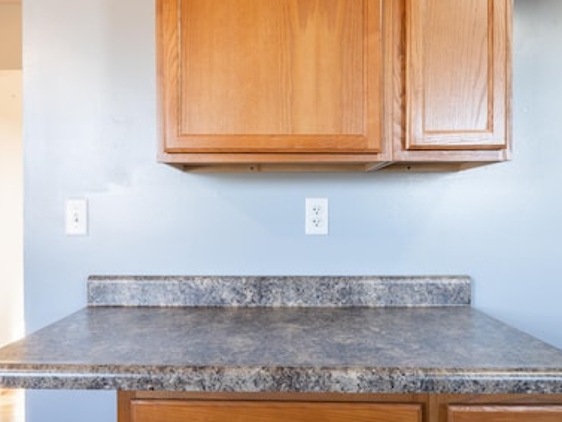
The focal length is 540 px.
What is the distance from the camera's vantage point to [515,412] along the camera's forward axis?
1054 millimetres

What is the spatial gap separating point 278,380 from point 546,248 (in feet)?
3.80

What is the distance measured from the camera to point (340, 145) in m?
1.37

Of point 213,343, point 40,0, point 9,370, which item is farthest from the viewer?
point 40,0

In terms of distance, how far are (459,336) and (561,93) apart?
0.93 meters

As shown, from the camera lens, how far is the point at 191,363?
40.1 inches

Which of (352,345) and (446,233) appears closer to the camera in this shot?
(352,345)

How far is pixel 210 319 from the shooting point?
57.5 inches

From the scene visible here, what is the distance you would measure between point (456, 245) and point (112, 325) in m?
1.07

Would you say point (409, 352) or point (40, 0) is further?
point (40, 0)

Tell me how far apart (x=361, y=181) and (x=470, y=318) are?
1.70 feet

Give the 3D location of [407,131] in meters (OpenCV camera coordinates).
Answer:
(0.31, -0.20, 1.37)

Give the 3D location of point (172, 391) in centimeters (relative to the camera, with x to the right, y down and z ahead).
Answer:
(-21, 35, 104)

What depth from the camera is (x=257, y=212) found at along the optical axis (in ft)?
5.69

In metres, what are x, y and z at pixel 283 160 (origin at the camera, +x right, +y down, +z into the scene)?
(0.01, -0.13, 1.39)

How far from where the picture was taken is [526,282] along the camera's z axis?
1.76 meters

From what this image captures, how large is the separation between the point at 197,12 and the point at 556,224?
4.17ft

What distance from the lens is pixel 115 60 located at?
171 cm

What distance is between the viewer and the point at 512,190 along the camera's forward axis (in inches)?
69.2

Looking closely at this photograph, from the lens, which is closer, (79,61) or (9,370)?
(9,370)

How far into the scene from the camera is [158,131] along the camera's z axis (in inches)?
54.0

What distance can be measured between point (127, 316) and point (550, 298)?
1310 mm

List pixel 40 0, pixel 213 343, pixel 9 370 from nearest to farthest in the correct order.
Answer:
1. pixel 9 370
2. pixel 213 343
3. pixel 40 0
